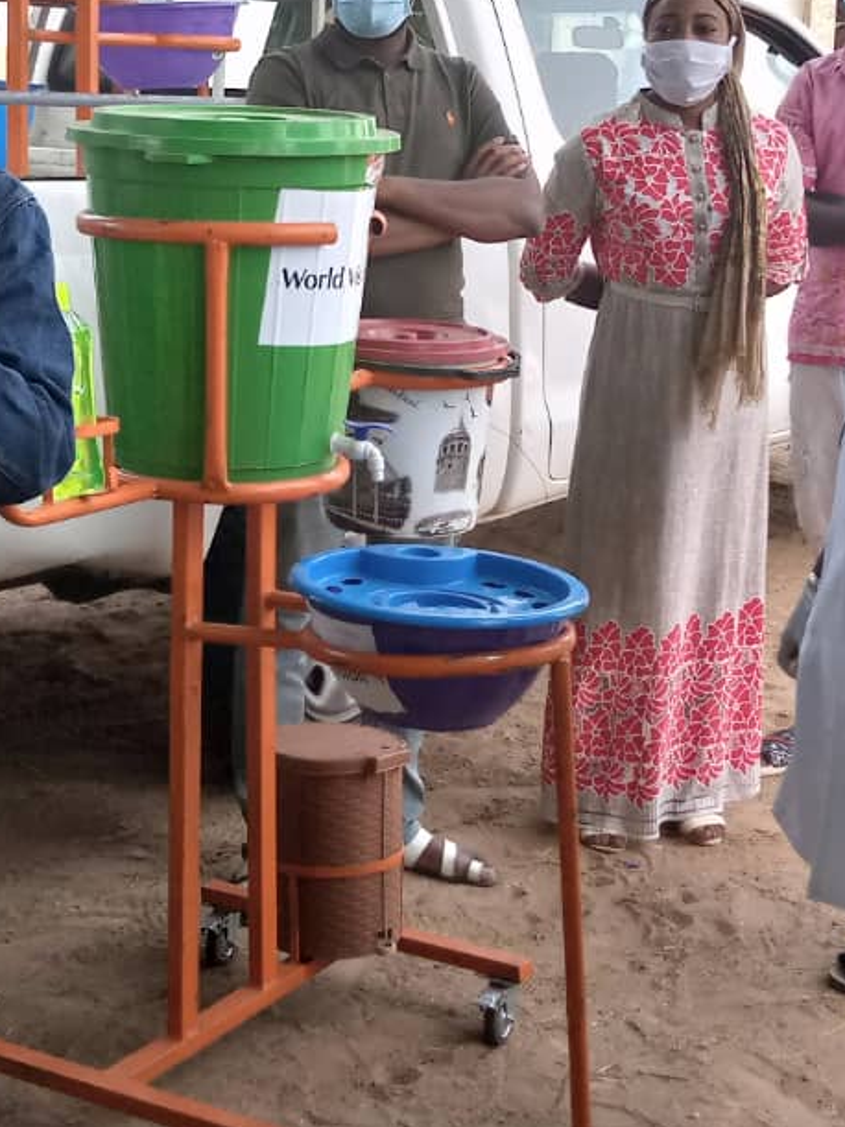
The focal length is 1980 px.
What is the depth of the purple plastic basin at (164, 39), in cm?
527.0
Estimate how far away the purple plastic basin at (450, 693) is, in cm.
303.3
